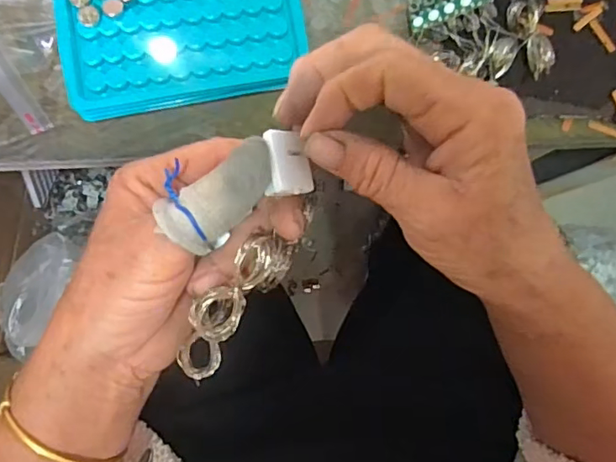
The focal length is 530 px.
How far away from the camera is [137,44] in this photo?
29.1 centimetres

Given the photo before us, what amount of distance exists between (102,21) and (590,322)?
286 millimetres

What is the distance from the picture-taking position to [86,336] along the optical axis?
217mm

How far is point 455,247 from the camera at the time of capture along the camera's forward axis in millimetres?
209

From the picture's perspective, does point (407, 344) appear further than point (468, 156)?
Yes

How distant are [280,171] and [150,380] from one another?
0.399ft

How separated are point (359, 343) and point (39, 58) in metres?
0.367

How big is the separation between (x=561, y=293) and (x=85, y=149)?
0.264m

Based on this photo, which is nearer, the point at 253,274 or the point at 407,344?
the point at 253,274

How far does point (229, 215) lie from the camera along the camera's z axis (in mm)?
216

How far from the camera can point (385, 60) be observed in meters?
0.200

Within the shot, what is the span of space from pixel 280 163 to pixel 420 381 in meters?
0.363

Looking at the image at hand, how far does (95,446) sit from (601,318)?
0.231 m

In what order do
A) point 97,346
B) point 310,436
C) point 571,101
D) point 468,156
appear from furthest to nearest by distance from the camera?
point 310,436
point 571,101
point 97,346
point 468,156

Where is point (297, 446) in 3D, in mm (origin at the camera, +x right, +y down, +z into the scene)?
(-11, 199, 501)

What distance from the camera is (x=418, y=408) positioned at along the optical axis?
511 mm

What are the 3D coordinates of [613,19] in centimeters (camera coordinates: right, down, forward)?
(18.7, -13.0, 32.8)

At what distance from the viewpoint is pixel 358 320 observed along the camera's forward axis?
0.528 metres

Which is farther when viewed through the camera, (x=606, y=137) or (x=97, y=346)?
(x=606, y=137)

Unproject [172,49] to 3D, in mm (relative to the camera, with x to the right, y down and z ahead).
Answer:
(-75, -101, 291)

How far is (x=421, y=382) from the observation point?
1.691ft

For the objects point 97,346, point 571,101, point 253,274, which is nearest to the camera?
point 97,346

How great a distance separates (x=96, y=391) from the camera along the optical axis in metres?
0.230
